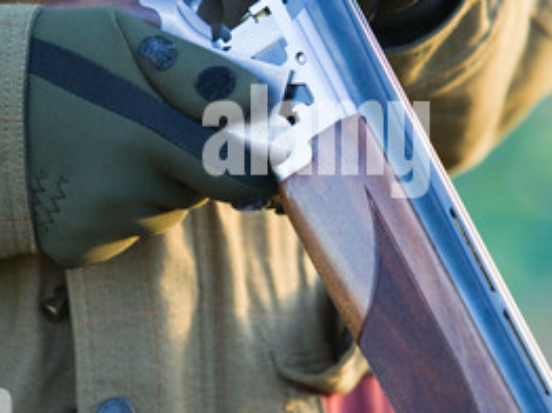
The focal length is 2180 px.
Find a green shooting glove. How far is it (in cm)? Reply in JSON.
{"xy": [121, 131], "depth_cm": 91.8}
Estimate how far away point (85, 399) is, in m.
0.982
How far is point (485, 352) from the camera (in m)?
0.874
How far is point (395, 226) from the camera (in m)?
0.895
